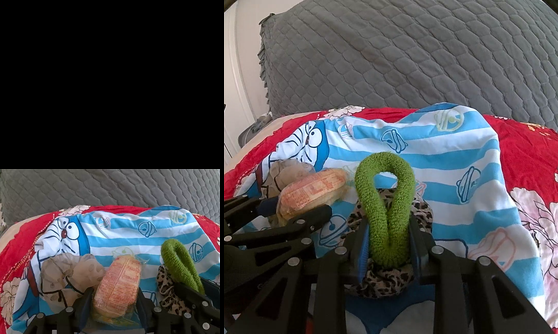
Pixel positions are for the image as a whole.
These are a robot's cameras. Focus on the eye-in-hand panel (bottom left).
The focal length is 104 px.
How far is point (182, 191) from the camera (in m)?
0.322
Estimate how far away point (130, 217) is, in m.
0.186
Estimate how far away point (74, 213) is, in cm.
27.7
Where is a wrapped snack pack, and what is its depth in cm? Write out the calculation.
Pixel: (119, 288)
Endpoints: (99, 284), (137, 294)
Apparent span = √((137 − 99)² + (294 − 284)²) = 39 px
Actual span ≈ 3.9 cm
Distance from the camera = focal length × actual span ÷ apparent span = 104 × 3.9 ÷ 39 = 10.4 cm
